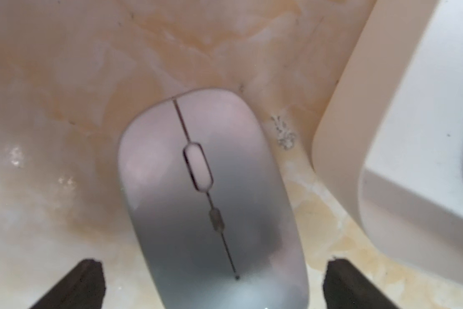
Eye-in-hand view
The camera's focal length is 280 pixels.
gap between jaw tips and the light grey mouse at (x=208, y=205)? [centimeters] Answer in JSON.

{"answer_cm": 2.6}

